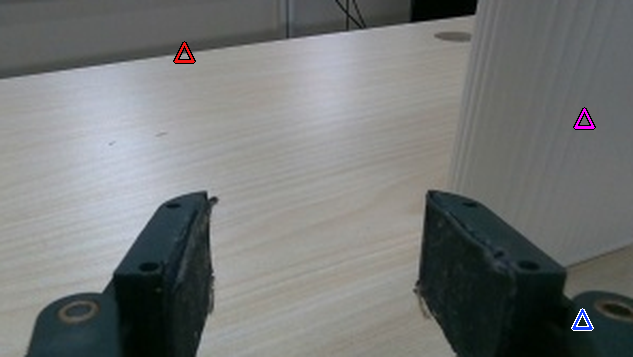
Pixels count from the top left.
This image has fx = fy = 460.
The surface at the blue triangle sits 6.6 centimetres from the camera.
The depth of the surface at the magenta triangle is 16.7 centimetres.
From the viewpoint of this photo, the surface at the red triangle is 154.2 centimetres away.
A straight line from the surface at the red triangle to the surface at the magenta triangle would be 153.0 centimetres long.
